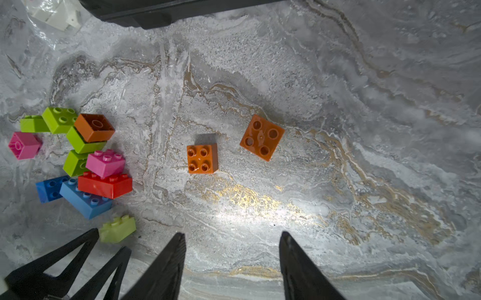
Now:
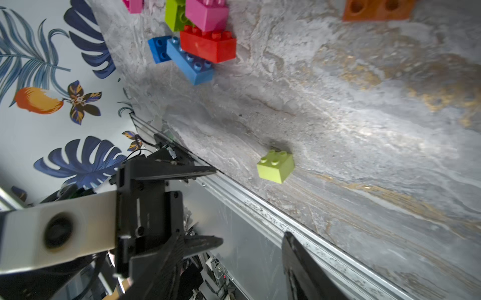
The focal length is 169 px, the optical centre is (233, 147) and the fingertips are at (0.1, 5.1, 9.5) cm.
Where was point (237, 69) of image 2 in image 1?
[134, 198]
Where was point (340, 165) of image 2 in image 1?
[220, 257]
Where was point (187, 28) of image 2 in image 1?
[86, 174]
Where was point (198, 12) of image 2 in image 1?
[97, 165]
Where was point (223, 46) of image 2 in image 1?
[119, 185]
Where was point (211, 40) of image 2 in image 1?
[108, 183]
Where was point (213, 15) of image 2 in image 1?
[110, 166]
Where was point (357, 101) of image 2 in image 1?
[213, 210]
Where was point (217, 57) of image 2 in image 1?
[113, 194]
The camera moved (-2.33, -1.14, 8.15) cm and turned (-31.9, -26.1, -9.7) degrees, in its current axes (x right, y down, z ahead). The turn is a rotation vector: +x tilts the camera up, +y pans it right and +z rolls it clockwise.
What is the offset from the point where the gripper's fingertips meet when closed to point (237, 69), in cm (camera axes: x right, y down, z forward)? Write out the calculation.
Same point in image 1: (134, 198)
Lens distortion: small, but non-square pixels can throw off triangulation
Depth ~ 20.1 cm
Right of the camera ~ 0.5 cm
Down from the camera ~ -8.6 cm
From the fingertips = (right, down, depth) - fingertips = (0.5, -8.6, 20.1) - (0.1, 5.1, 9.5) = (0.4, -13.7, 10.6) cm
Is that point where the fingertips would close? no
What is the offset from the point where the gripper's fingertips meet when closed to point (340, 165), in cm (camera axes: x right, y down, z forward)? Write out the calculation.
Same point in image 1: (220, 257)
Lens distortion: small
Corrected for the turn = (220, 257) rotated by (31.9, 26.1, 9.7) degrees = (288, 155)
Shift in x = 288 - 340 = -52 px
Pixels from centre = 288 - 233 = 55 px
Depth = (focal length * move right - pixels from centre * move ahead) / shift = (169 * (-2.33) - 55 * 8.15) / (-52) = (-393.77 - 448.25) / (-52) = -842.02 / (-52) = 16.2 cm
Right of the camera = (x - centre x) * depth / focal length = (340 - 233) * 16.2 / 169 = 10.3 cm
Down from the camera = (y - centre y) * depth / focal length = (165 - 147) * 16.2 / 169 = 1.7 cm
From the fingertips = (right, down, depth) - fingertips = (10.3, 1.7, 16.2) - (0.1, 5.1, 9.5) = (10.2, -3.4, 6.7) cm
Is that point where the fingertips would close? no
